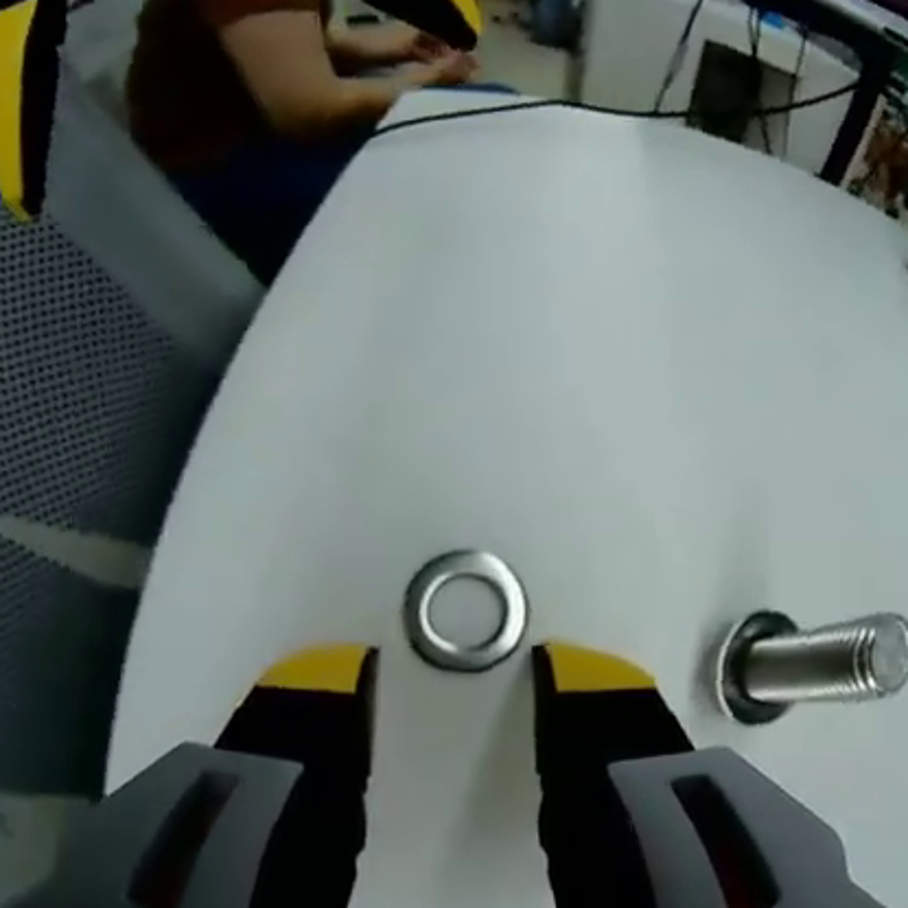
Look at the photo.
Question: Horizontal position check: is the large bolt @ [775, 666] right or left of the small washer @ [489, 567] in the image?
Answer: right

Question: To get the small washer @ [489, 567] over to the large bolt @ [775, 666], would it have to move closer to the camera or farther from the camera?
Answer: closer

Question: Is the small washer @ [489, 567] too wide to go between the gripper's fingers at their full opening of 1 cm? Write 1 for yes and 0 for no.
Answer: 1

